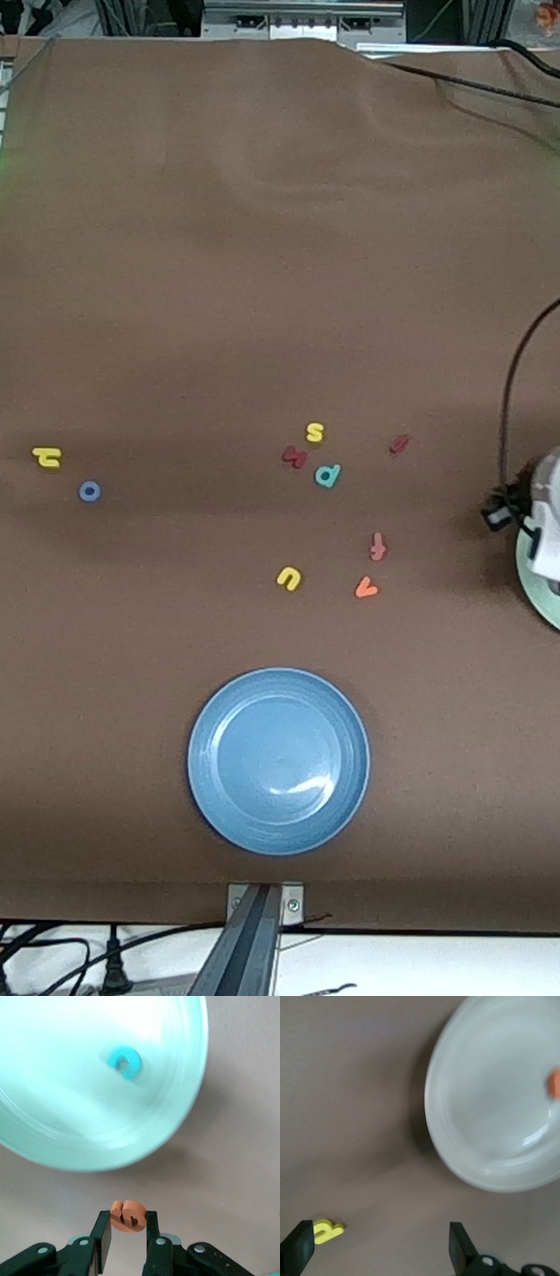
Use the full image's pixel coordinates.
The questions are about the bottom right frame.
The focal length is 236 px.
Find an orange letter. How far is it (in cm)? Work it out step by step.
Pixel: (557, 1083)
Edge pixels: (557, 1066), (557, 1100)
Size in the image = 1100 - 1066 = 34 px
True size: about 3.3 cm
Depth = focal length * true size / size in the image = 236 * 3.3 / 34 = 22.9 cm
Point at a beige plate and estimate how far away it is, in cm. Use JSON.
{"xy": [476, 1147], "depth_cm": 24.4}
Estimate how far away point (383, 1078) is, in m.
0.212
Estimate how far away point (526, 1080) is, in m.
0.229
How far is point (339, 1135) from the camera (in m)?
0.223
